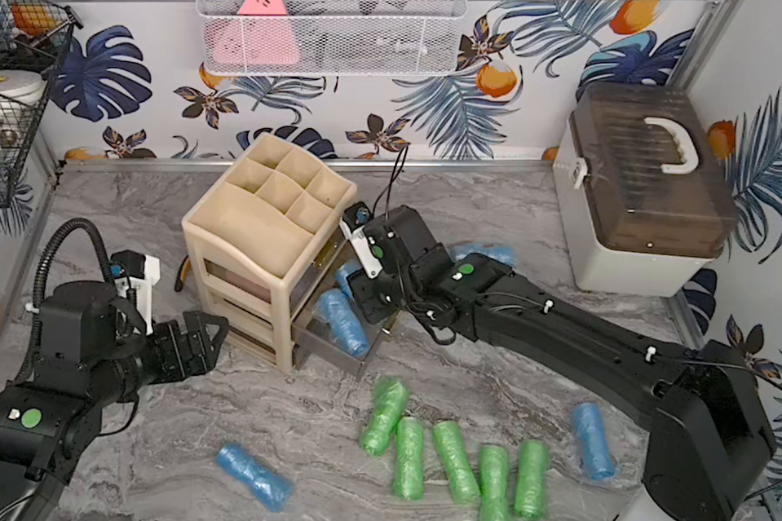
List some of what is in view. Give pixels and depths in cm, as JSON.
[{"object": "brown lidded storage box", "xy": [643, 178], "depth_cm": 100.6}, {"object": "pink triangle sponge", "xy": [258, 36], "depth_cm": 90.0}, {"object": "white wire shelf basket", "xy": [346, 23], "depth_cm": 105.2}]
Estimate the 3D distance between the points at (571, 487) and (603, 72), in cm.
72.1
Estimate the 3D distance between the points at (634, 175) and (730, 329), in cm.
29.0
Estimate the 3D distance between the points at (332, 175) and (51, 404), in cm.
49.4
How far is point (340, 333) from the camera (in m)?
0.871
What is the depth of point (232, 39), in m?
0.900
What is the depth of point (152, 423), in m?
0.907
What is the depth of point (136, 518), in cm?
82.3
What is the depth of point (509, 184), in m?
1.215
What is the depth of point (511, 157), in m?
1.279
